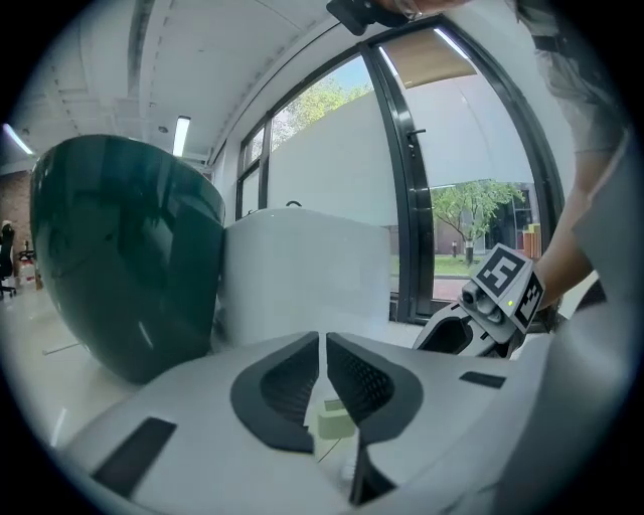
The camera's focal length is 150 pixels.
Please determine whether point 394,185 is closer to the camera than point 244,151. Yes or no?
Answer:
yes
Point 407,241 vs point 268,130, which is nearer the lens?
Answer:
Closer: point 407,241
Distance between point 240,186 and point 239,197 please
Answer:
~0.3 m
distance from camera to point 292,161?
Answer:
That's 1.8 m.
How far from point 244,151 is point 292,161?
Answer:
Just about 2.3 m.
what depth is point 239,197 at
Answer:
Approximately 3.0 m.
